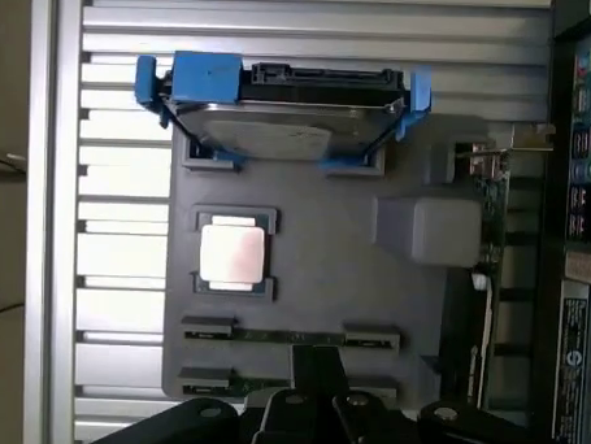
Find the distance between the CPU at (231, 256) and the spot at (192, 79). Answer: 6.4 in
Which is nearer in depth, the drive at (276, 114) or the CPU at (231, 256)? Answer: the drive
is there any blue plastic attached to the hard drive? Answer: yes, there is
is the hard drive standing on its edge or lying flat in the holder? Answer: it's standing up on its edge in the holder.
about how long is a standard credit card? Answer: about 8.6 cm
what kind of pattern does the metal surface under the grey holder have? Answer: it has straight parallel grooves running across it.
